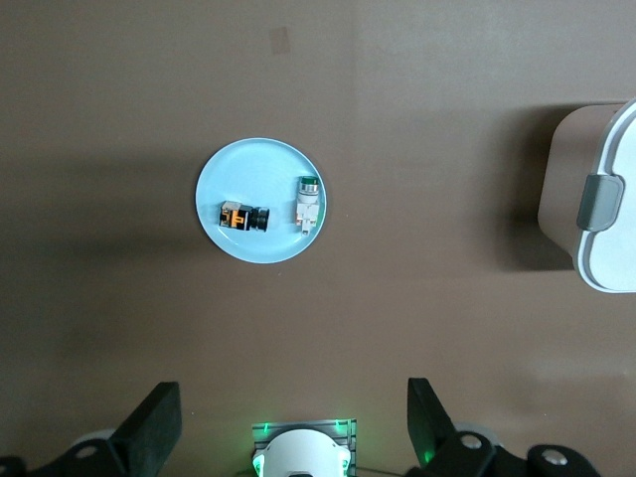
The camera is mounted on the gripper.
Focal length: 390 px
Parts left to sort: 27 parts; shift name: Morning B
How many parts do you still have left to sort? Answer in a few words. 27 parts
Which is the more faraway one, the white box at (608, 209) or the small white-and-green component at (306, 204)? small white-and-green component
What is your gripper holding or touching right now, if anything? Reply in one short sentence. My gripper isn't holding or touching anything.
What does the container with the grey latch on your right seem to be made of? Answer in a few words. Hard plastic
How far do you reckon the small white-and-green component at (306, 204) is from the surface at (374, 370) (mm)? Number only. 338
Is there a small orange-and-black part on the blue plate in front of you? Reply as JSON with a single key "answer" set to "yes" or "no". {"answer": "yes"}
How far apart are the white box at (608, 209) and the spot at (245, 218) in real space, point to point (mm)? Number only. 440
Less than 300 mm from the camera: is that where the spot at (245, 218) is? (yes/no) No
